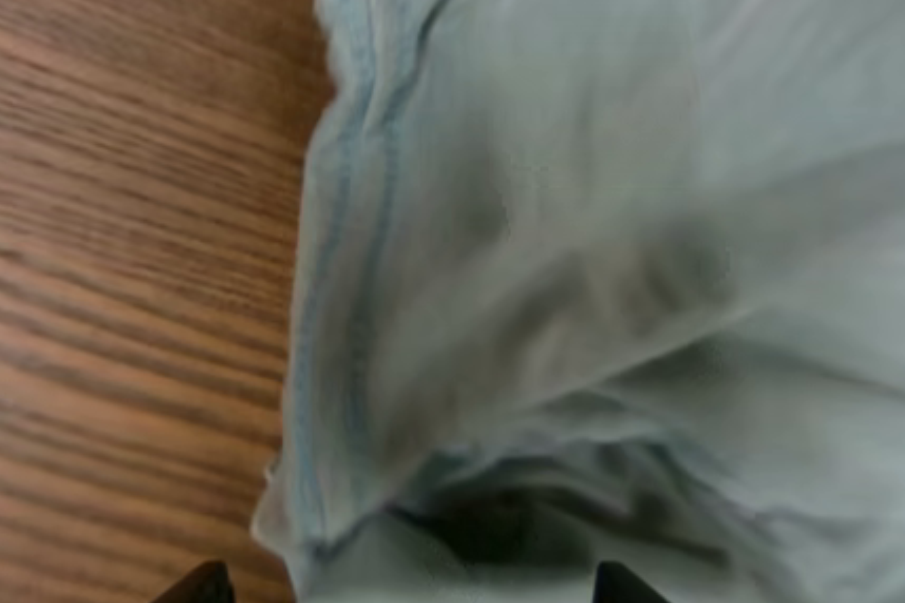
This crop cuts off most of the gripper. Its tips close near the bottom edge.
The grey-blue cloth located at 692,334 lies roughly 0.077m from the fingertips.
